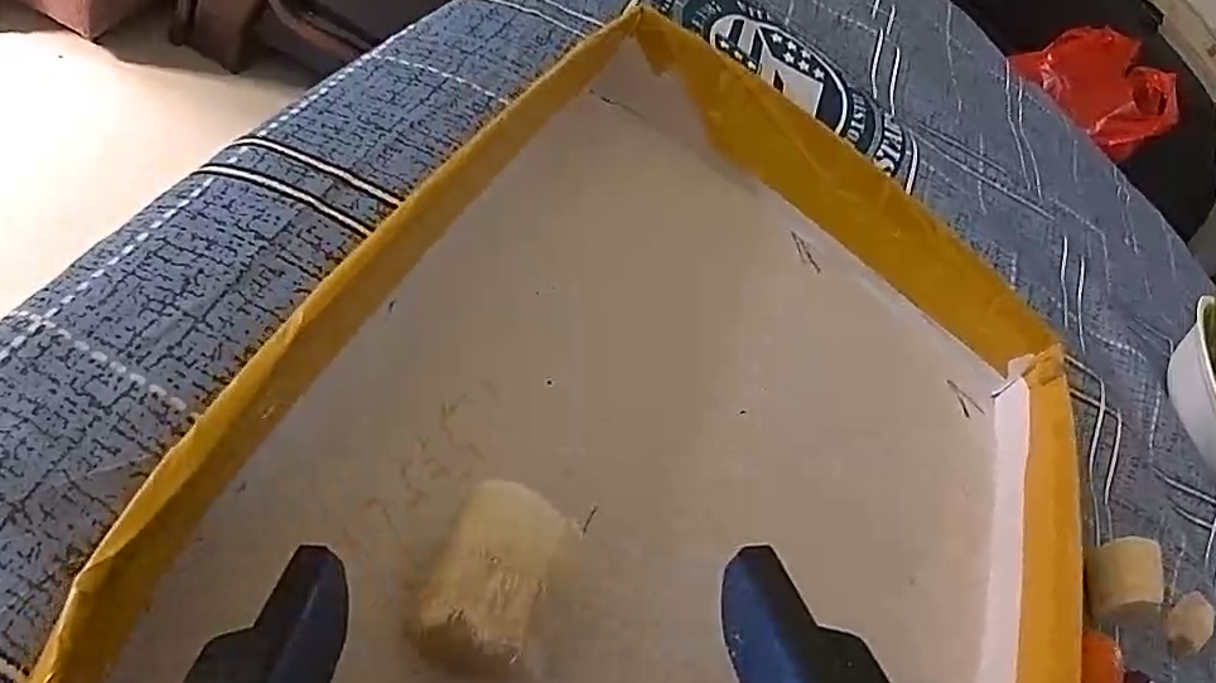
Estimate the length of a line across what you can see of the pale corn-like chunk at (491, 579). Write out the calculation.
Actual span: about 2.2 cm
Endpoints: (435, 555), (541, 602)
Span in the image = sqrt((541 - 435)^2 + (602 - 555)^2) = 116 px
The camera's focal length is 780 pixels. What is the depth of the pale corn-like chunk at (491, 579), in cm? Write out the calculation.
Depth = focal length * actual span / span in the image = 780 * 2.2 / 116 = 14.8 cm
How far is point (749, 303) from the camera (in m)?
0.260
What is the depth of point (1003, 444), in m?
0.280
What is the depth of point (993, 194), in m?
0.419
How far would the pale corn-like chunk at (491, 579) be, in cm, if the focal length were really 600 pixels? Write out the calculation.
Depth = focal length * actual span / span in the image = 600 * 2.2 / 116 = 11.4 cm
